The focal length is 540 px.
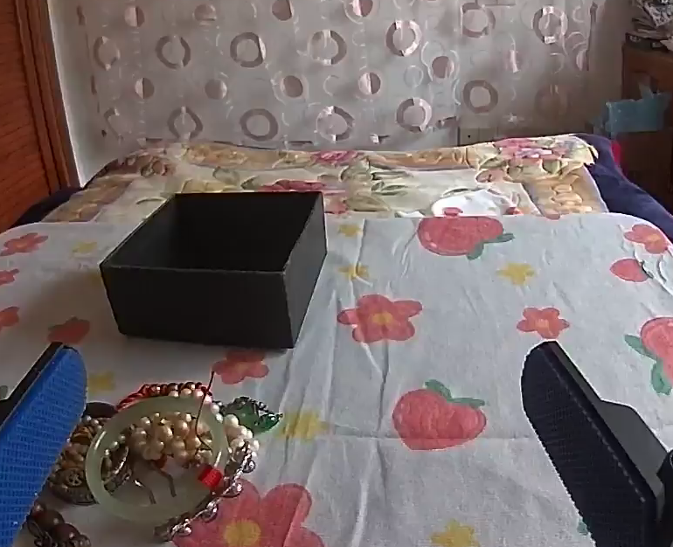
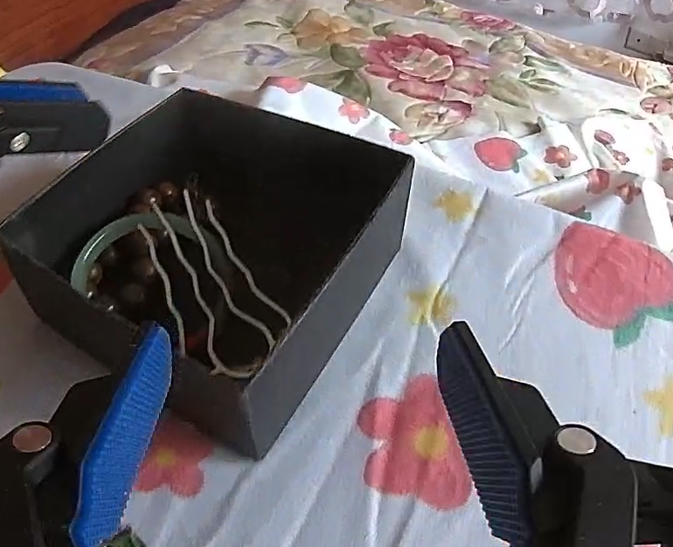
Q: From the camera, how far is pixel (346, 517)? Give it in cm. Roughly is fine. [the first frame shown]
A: 23
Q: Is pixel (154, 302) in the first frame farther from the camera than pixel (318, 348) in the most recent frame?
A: yes
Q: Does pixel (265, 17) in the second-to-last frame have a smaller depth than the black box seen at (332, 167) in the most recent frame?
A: no
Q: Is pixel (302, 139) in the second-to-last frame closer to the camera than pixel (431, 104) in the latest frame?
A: no
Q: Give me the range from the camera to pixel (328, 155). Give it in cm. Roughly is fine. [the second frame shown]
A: 23
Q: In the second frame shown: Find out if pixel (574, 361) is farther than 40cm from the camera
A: no
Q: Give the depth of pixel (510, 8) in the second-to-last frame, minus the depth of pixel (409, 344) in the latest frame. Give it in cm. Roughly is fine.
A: 164
